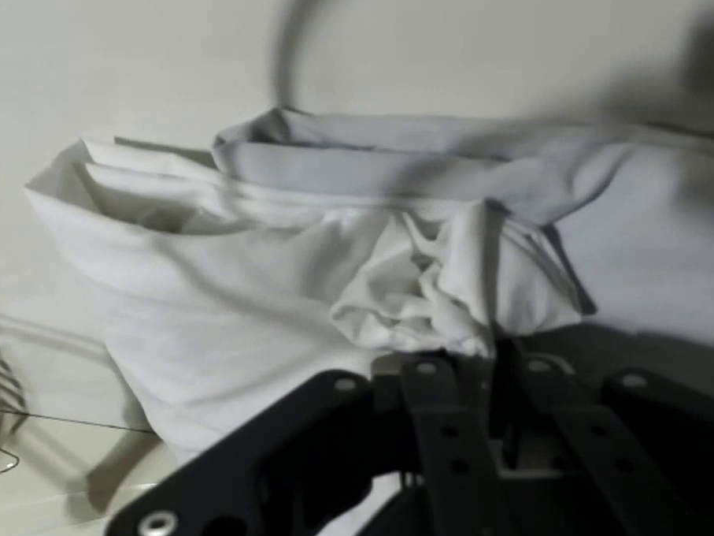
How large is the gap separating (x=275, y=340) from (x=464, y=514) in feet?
0.348

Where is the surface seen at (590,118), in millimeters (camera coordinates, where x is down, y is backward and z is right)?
(-37, -145, 58)

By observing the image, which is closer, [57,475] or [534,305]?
[534,305]

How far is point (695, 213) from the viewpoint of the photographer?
14.4cm

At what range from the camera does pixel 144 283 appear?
174 millimetres

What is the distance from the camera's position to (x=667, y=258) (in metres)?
0.152

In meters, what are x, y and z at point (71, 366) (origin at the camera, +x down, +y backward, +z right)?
(0.051, -0.296, -0.148)

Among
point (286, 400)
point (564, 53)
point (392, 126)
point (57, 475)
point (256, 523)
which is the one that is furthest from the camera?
point (57, 475)

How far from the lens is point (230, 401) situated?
0.609 feet

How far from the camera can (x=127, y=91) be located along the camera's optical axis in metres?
0.167

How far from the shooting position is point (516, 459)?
12.7 cm

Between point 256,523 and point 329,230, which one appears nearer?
point 256,523

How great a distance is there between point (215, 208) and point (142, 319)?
0.043 metres

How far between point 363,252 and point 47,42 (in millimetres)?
106

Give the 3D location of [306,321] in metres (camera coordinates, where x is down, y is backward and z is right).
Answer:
(0.016, -0.171, -0.015)

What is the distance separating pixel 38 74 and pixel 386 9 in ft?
0.349

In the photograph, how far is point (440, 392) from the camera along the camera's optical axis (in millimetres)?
118

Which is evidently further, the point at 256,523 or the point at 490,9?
the point at 490,9

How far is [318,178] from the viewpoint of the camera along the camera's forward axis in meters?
0.164

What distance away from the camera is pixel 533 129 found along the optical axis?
0.148 metres

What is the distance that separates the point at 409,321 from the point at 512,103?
6.1cm

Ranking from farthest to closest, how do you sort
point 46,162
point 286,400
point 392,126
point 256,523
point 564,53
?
point 46,162, point 392,126, point 564,53, point 286,400, point 256,523

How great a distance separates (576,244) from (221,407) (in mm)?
119
